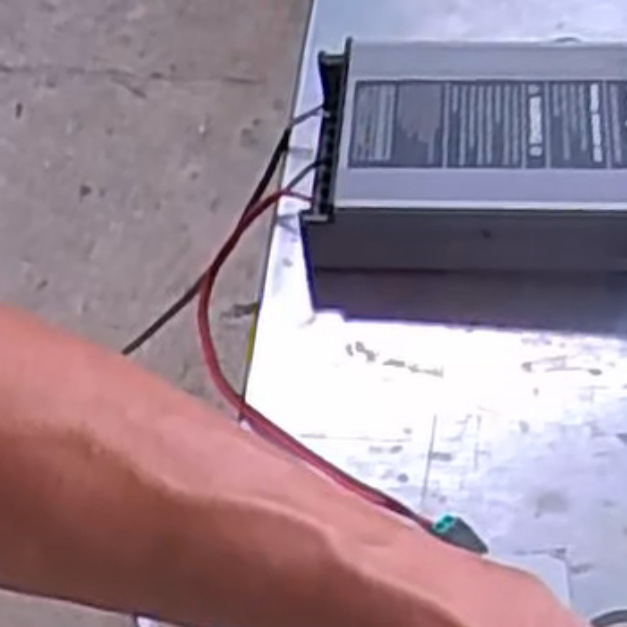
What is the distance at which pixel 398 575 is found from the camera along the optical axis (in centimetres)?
34.7

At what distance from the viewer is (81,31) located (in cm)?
178.9

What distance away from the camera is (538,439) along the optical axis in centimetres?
54.5

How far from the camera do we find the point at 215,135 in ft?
5.459

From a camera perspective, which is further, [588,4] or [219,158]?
[219,158]

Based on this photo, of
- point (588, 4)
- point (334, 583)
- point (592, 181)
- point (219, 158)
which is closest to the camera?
point (334, 583)

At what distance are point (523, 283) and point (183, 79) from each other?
4.031ft

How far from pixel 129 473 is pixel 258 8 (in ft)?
5.103

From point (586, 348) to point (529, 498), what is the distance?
80 mm

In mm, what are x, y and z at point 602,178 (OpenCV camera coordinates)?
(128, -60, 556)

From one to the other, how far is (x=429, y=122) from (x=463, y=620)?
0.299 metres

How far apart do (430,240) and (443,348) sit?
4.9cm

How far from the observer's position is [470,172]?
0.568 meters

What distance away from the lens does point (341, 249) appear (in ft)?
1.936

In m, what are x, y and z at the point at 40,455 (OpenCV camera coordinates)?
(-0.069, 0.036, 0.336)

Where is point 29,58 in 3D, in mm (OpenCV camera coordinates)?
(-384, -347, 1770)

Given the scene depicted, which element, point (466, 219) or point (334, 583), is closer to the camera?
point (334, 583)

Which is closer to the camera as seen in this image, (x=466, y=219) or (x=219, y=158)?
(x=466, y=219)

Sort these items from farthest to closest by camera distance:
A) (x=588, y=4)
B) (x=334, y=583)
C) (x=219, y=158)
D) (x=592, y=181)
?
1. (x=219, y=158)
2. (x=588, y=4)
3. (x=592, y=181)
4. (x=334, y=583)

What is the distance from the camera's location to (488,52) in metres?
0.606

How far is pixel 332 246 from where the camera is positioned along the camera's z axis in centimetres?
58.9

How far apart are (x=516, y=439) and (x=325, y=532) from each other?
8.48 inches

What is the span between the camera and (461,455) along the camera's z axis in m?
0.543
